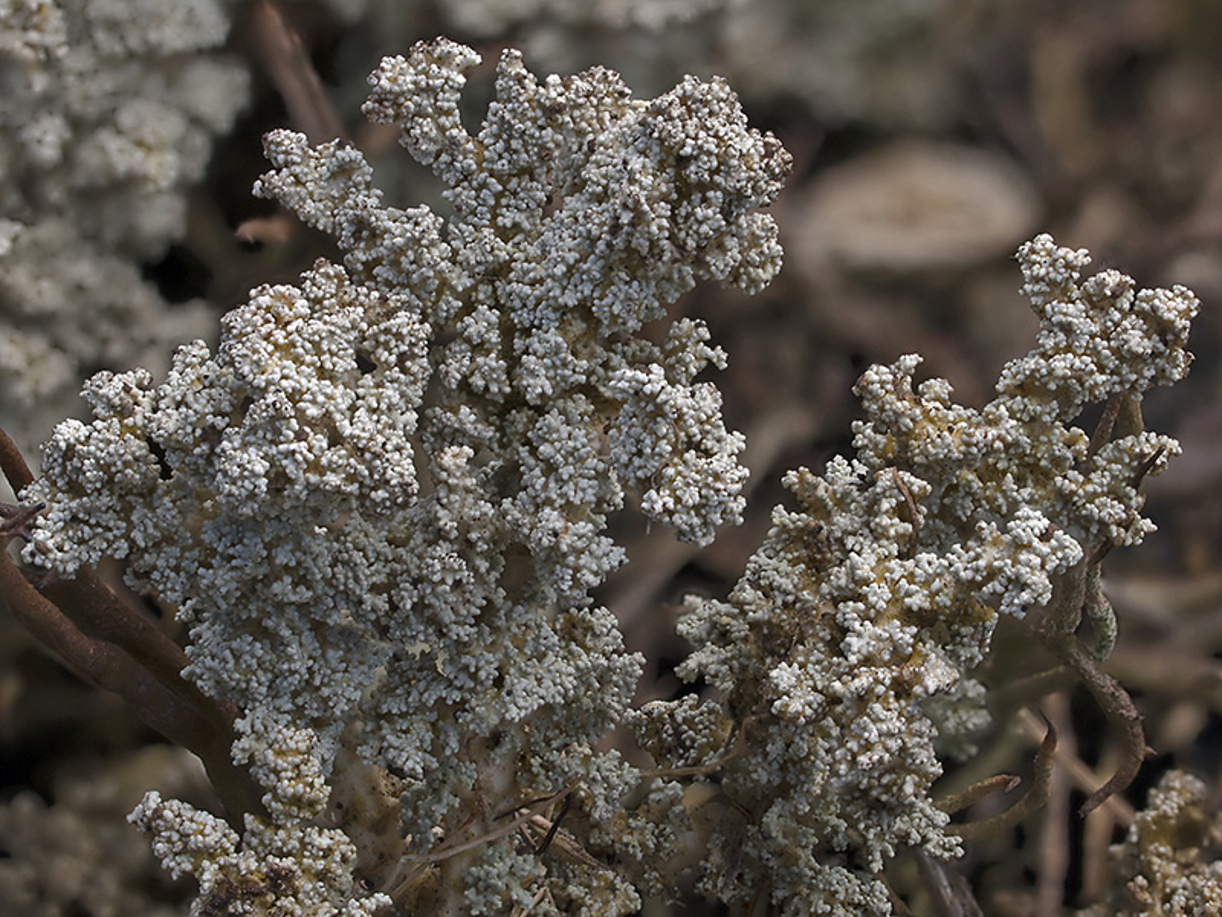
How long is the blurry rock please, in inches? Number only.
0.5
Estimate the distance between the camera and the brown twig at 1025,800. (Unit: inches) Number only.
2.8
Estimate the distance that separates the blurry rock at 915,211 and the brown twig at 1025,800. (Unit: inches) Number only.
1.7
